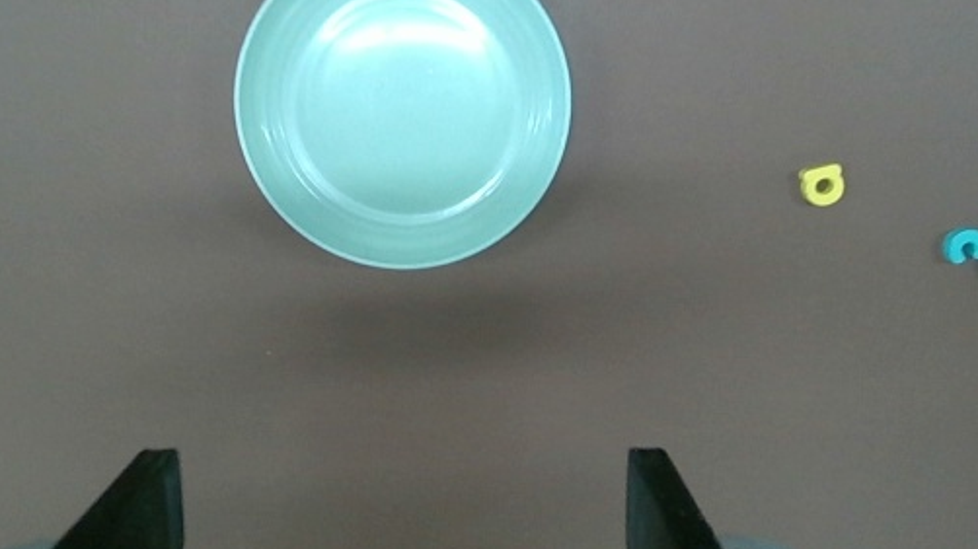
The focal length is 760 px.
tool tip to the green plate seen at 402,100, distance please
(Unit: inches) 12.6 inches
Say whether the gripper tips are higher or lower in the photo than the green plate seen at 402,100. lower
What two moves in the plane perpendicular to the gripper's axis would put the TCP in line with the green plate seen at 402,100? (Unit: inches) left by 0.9 inches, then up by 3.3 inches
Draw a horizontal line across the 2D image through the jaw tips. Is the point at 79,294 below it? no
